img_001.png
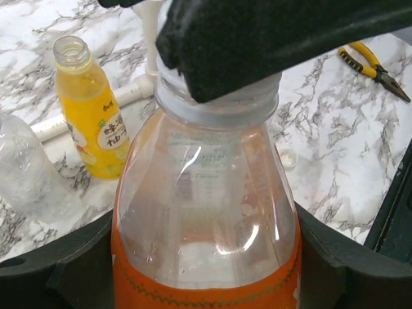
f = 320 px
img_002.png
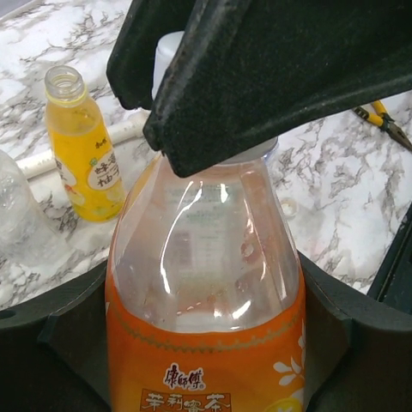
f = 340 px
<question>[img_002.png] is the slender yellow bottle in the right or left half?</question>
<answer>left</answer>
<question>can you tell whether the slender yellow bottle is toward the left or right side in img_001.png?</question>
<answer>left</answer>
